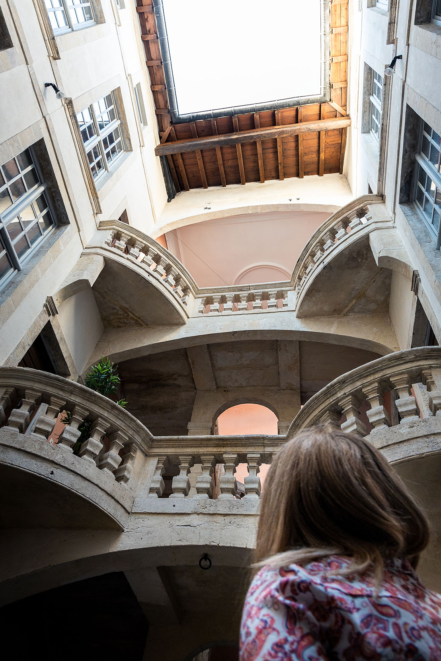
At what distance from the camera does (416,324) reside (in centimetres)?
730

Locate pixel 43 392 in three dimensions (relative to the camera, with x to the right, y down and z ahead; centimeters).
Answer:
(-208, 73, 578)

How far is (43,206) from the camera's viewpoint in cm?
815

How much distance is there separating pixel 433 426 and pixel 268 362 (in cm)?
582

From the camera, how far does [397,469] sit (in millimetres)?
4572

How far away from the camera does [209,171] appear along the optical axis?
15.7 metres

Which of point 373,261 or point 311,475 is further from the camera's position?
point 373,261

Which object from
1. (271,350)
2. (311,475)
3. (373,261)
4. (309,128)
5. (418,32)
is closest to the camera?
(311,475)

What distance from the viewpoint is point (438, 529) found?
5268 mm

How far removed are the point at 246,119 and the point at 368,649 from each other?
49.3 feet

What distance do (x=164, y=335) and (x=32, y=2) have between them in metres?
5.88

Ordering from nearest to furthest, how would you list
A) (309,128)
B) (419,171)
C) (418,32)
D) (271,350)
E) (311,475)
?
(311,475)
(418,32)
(419,171)
(271,350)
(309,128)

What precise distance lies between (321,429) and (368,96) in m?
11.1

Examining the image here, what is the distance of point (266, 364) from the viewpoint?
1036 centimetres

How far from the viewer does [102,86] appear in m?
10.4

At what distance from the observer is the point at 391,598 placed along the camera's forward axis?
1.17 meters

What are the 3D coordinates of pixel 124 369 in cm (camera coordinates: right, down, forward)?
(-211, 86, 1080)

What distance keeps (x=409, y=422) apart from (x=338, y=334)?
167 inches

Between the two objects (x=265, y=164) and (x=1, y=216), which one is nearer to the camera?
(x=1, y=216)

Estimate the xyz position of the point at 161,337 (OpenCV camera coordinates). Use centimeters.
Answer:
(-114, 14, 949)

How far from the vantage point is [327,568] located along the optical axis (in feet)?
4.07

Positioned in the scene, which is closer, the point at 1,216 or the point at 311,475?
the point at 311,475

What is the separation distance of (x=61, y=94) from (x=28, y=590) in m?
7.36
